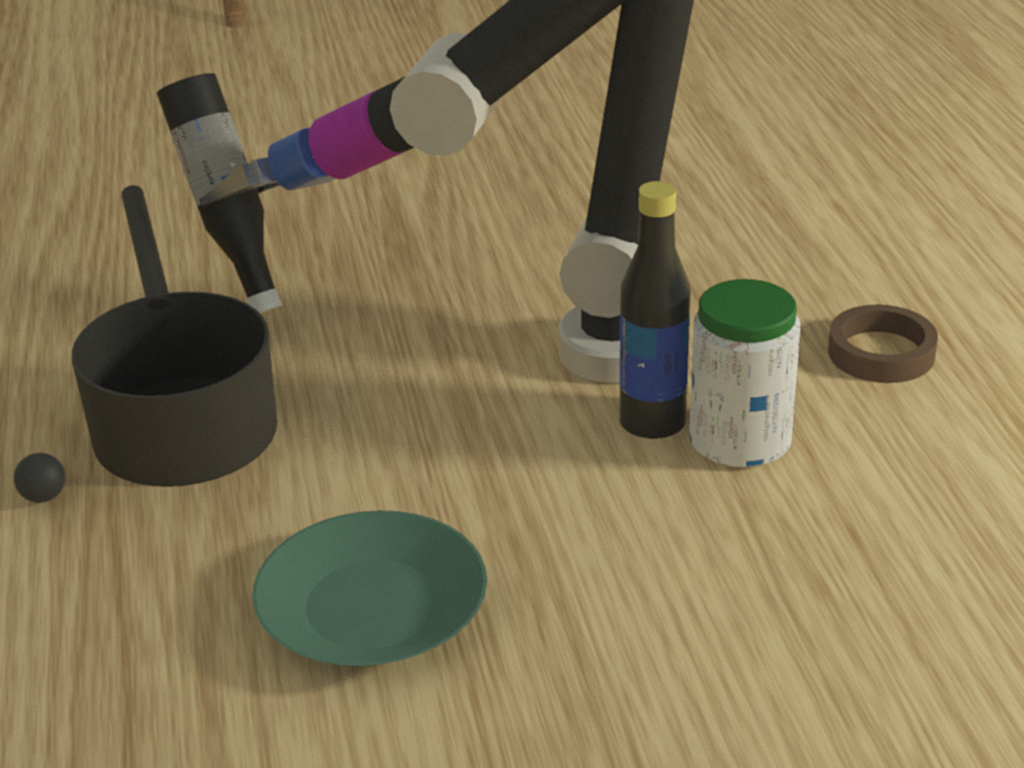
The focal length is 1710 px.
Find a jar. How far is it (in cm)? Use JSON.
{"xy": [744, 372], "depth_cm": 140.7}
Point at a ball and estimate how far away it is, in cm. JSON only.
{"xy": [39, 477], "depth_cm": 143.1}
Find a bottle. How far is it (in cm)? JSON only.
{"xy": [208, 168], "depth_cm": 162.1}
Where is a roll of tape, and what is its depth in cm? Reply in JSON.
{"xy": [882, 363], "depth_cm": 155.7}
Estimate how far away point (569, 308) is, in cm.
169.1
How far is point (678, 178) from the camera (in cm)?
191.1
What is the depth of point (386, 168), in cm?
195.2
